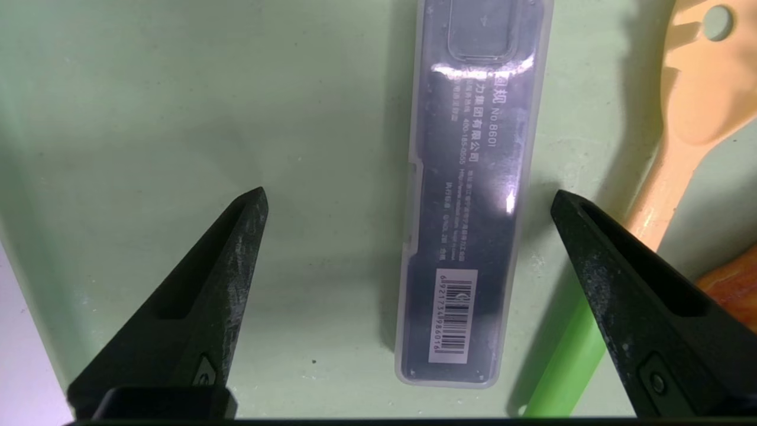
- Planning a pinch grasp on the barcode: how wide is it?
- 1.3 centimeters
